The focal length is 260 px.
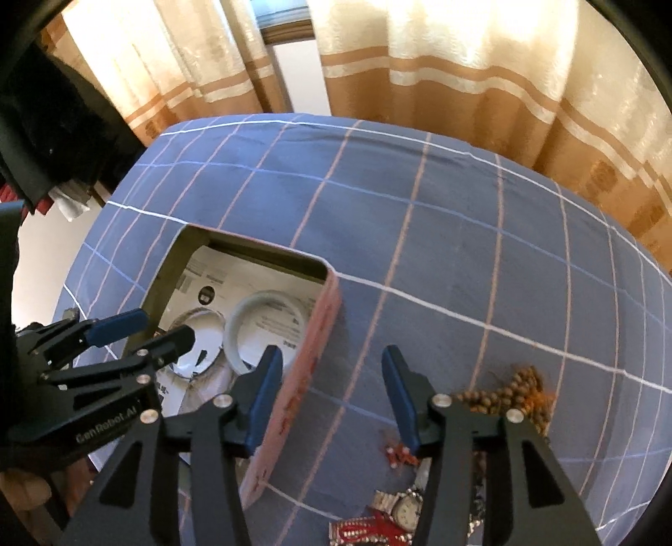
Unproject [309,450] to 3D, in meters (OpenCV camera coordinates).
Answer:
(-0.014, 0.120, 0.161)

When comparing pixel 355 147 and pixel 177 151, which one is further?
pixel 177 151

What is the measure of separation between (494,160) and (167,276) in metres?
0.365

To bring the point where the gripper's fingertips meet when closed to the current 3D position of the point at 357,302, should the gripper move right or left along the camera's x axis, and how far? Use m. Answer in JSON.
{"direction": "right", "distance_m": 0.021}

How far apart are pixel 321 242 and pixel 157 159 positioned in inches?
15.00

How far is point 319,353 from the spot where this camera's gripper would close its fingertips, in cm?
5.4

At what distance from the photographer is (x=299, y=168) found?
0.850 feet

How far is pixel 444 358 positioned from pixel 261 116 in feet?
1.269

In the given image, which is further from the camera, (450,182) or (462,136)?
(462,136)

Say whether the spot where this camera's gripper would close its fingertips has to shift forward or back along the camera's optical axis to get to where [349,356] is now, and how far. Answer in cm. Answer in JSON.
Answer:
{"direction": "forward", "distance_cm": 5.4}

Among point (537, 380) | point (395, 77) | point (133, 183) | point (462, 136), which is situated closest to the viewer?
point (537, 380)

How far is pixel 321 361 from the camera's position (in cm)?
18.5

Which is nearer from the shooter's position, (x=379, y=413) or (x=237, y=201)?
(x=379, y=413)

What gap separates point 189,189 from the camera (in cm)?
28.3

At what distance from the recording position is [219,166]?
28.8 centimetres

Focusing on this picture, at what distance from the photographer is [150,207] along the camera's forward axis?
29.2 cm

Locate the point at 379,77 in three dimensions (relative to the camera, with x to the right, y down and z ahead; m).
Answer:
(0.127, -0.521, 0.474)

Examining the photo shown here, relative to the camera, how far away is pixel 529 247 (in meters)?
0.186

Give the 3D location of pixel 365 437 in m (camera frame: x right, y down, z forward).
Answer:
(0.026, 0.108, 0.159)

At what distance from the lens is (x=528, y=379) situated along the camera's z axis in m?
0.137

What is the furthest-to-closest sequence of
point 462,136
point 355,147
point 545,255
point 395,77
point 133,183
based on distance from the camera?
point 462,136
point 395,77
point 133,183
point 355,147
point 545,255

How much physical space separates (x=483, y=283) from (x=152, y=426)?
228mm

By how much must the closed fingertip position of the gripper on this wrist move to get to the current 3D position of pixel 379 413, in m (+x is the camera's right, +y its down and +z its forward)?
(0.035, 0.053, 0.035)

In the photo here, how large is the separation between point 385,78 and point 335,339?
0.640m

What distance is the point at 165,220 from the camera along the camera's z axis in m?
0.272

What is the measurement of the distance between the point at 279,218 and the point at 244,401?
19.3 cm

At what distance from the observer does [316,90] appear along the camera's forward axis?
1.994ft
